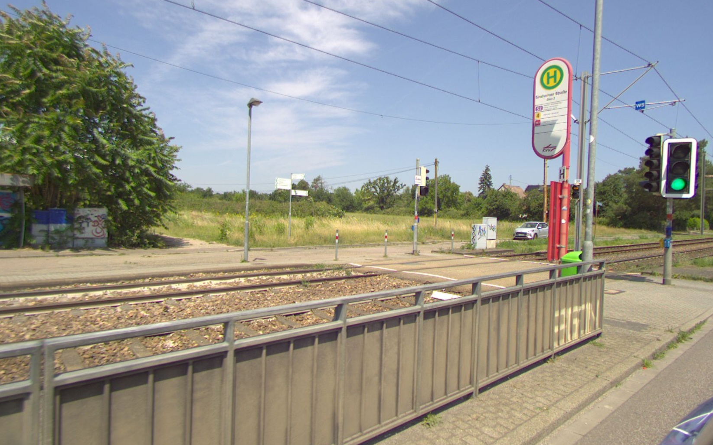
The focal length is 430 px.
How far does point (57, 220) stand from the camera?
15217 millimetres

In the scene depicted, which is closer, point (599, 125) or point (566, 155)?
point (599, 125)

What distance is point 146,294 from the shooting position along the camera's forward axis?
8.29 m

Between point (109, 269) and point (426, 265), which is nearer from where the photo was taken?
point (109, 269)

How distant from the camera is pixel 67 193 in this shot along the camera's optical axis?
1599 centimetres

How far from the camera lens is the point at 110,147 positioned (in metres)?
15.2

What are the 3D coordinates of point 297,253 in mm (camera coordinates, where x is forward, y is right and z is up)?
(18213, -2527, -1257)

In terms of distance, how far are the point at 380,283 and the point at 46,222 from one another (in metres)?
12.6

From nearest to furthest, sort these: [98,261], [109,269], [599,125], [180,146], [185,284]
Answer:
[599,125], [185,284], [109,269], [98,261], [180,146]

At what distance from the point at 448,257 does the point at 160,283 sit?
414 inches

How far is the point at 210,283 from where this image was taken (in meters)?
9.59

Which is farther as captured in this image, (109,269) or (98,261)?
(98,261)

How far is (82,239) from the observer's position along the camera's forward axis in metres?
15.8

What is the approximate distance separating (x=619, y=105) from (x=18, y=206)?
22.1m

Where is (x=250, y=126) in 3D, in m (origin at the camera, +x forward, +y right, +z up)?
(12.33, -3.09, 2.68)

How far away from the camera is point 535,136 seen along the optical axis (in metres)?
6.47

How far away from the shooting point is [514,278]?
35.8 feet

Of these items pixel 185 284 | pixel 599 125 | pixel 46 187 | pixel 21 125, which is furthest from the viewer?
pixel 46 187

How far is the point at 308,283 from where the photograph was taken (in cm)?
970

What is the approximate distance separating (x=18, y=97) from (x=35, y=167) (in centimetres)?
230

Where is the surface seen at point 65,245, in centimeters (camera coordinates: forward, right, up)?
(1537, -1065, -80)

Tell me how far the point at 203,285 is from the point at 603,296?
8.30 meters

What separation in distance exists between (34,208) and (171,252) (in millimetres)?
4856
